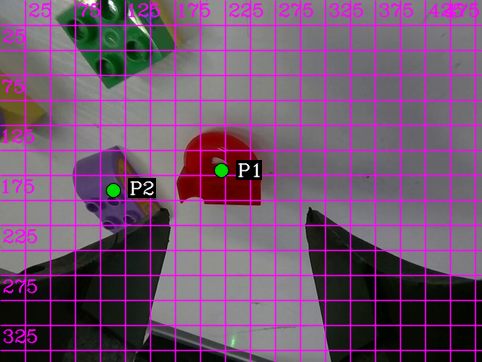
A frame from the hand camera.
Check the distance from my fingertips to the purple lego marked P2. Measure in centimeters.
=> 8.0
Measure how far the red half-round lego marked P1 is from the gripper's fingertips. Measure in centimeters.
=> 3.4
